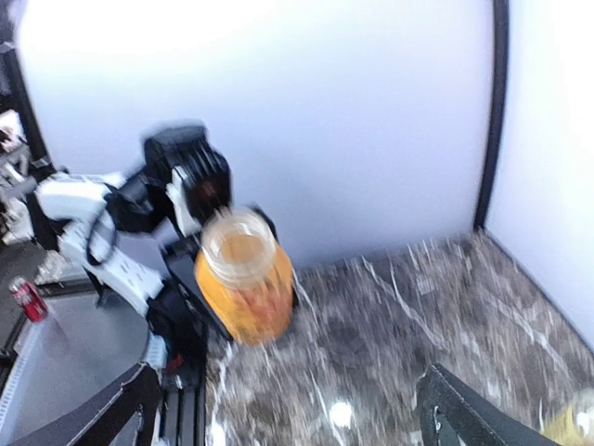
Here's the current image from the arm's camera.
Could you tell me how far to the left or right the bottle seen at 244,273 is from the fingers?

2.4 centimeters left

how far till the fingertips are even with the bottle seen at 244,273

around 7.7 centimeters

